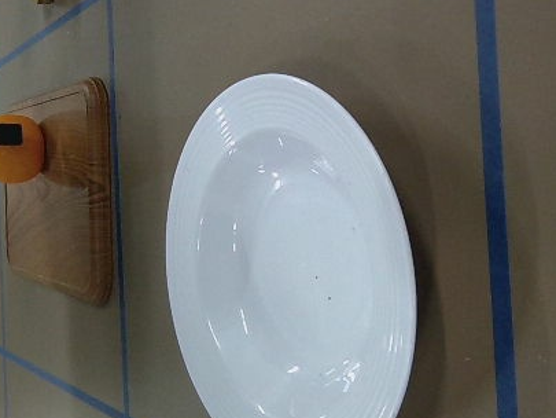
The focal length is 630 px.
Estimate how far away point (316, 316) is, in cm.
36.3
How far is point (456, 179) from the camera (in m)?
0.298
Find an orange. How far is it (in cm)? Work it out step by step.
Position in the image: (11, 164)
Edges: (1, 181), (28, 118)
Span in the image = sqrt((28 - 1)**2 + (181 - 118)**2) = 69 px
Real span ~ 7.3 cm
Distance from the camera = focal length * real span / span in the image = 630 * 7.3 / 69 = 66.7 cm
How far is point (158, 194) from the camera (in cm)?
52.5
